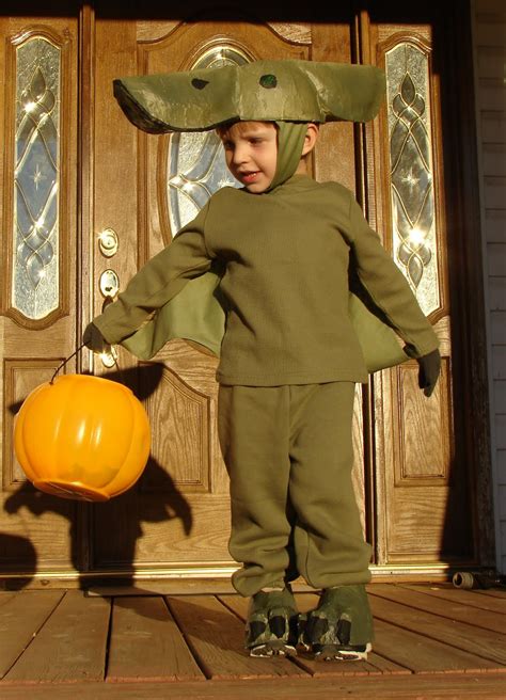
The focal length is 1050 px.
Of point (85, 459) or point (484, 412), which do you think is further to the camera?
point (484, 412)

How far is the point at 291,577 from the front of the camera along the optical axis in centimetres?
293

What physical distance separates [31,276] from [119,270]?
15.4 inches

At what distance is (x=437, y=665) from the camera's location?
2.56 m

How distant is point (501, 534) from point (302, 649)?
80.2 inches

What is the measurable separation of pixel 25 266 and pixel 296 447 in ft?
7.36

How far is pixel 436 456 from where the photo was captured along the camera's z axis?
4672 mm

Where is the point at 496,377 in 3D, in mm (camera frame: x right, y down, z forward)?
(1088, 121, 4672)

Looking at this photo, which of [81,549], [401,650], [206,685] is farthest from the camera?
[81,549]

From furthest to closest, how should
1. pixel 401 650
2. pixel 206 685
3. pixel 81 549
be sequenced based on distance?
pixel 81 549 → pixel 401 650 → pixel 206 685

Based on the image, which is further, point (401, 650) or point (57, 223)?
point (57, 223)

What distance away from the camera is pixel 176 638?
3033 mm

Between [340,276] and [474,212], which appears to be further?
[474,212]

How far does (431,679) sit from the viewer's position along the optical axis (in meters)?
2.43

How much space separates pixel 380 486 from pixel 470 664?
79.4 inches

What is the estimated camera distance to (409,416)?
4.68 meters

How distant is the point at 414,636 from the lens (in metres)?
3.05

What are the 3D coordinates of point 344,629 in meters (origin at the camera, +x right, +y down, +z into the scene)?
(0.23, 0.71, 2.66)

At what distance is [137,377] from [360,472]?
1.08 metres

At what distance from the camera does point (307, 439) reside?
9.28ft

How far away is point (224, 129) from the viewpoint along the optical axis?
2.91 metres

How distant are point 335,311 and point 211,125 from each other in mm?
612

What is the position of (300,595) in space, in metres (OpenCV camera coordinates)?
(0.19, 0.96, 4.09)
